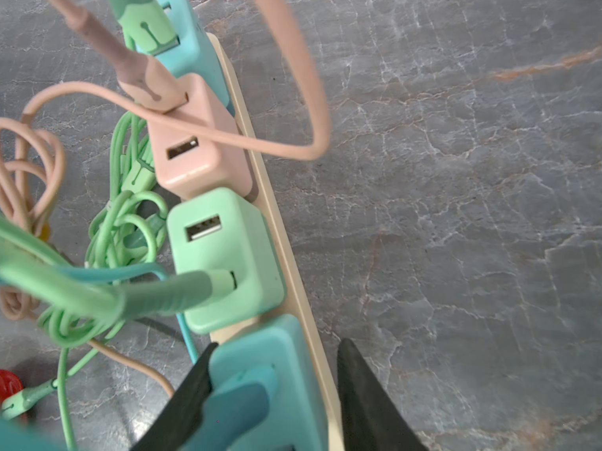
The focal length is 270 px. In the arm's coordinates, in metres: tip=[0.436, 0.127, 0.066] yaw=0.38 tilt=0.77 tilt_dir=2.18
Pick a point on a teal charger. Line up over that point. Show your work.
Teal charger: at (192, 57)
Where the gripper would land: (277, 359)
Gap right in the image ≈ -0.035 m
Gap up in the image ≈ 0.113 m
Image right, in the arm's axes = (cos(yaw), sin(yaw)) = (cos(0.38), sin(0.38)) = (0.929, 0.371)
Image up, in the arm's axes = (-sin(yaw), cos(yaw)) = (-0.371, 0.929)
Move = gap right · image right + gap up · image up = -0.035 · (0.929, 0.371) + 0.113 · (-0.371, 0.929) = (-0.074, 0.092) m
Target = tip + move = (0.436, 0.127) + (-0.074, 0.092) = (0.362, 0.219) m
Length of the move = √((-0.074)² + 0.092²) = 0.118 m
Already lined up (within 0.02 m)? 0.118 ≥ 0.02, so no
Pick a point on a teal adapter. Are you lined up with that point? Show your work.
Teal adapter: at (218, 231)
Where the gripper would land: (277, 359)
Gap right in the image ≈ -0.018 m
Gap up in the image ≈ 0.041 m
Image right, in the arm's axes = (cos(yaw), sin(yaw)) = (cos(0.38), sin(0.38)) = (0.929, 0.371)
Image up, in the arm's axes = (-sin(yaw), cos(yaw)) = (-0.371, 0.929)
Move = gap right · image right + gap up · image up = -0.018 · (0.929, 0.371) + 0.041 · (-0.371, 0.929) = (-0.032, 0.031) m
Target = tip + move = (0.436, 0.127) + (-0.032, 0.031) = (0.404, 0.158) m
Length of the move = √((-0.032)² + 0.031²) = 0.045 m
Lined up (within 0.02 m)? 0.045 ≥ 0.02, so no
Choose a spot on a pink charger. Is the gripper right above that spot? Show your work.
Pink charger: at (197, 165)
Where the gripper would land: (277, 359)
Gap right in the image ≈ -0.027 m
Gap up in the image ≈ 0.064 m
Image right, in the arm's axes = (cos(yaw), sin(yaw)) = (cos(0.38), sin(0.38)) = (0.929, 0.371)
Image up, in the arm's axes = (-sin(yaw), cos(yaw)) = (-0.371, 0.929)
Move = gap right · image right + gap up · image up = -0.027 · (0.929, 0.371) + 0.064 · (-0.371, 0.929) = (-0.049, 0.049) m
Target = tip + move = (0.436, 0.127) + (-0.049, 0.049) = (0.387, 0.176) m
Length of the move = √((-0.049)² + 0.049²) = 0.069 m
Lined up (within 0.02 m)? 0.069 ≥ 0.02, so no
